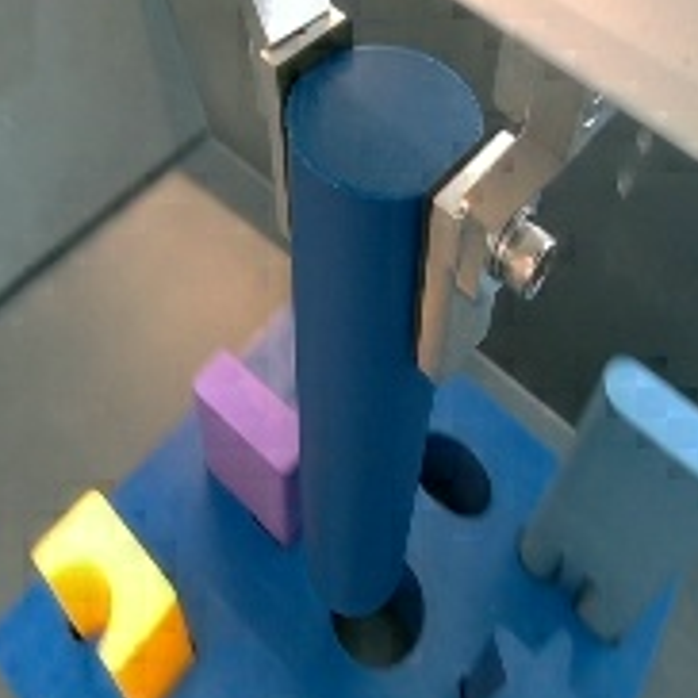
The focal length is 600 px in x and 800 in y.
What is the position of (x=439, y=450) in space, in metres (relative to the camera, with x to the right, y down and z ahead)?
(0.049, 0.042, 0.324)

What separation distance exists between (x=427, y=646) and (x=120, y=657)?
0.129 metres

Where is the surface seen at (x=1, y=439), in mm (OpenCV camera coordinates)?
(-204, 40, 348)

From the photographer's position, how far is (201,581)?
26.6 centimetres

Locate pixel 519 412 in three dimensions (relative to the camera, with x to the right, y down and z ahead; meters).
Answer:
(0.110, 0.031, 0.384)

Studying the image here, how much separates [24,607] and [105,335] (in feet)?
0.535

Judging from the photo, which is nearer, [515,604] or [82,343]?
[515,604]

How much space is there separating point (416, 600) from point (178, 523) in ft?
0.380

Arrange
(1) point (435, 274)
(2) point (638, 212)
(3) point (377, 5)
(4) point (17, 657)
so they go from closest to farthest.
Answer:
1. (1) point (435, 274)
2. (4) point (17, 657)
3. (2) point (638, 212)
4. (3) point (377, 5)

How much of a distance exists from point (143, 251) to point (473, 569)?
28.4 cm

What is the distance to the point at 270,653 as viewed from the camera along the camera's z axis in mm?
253

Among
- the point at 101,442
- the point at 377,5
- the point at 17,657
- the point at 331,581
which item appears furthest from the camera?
the point at 377,5

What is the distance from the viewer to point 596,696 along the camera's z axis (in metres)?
0.255

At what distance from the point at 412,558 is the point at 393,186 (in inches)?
7.54

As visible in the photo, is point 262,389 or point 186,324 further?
point 186,324

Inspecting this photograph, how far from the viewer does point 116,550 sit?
0.218m

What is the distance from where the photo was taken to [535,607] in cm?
27.2

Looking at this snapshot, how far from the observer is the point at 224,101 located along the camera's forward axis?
1.547 feet

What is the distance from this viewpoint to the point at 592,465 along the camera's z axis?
0.223 metres

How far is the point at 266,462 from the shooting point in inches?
9.55

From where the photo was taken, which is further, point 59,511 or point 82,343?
point 82,343

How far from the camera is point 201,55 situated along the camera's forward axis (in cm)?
47.1

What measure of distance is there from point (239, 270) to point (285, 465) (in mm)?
207
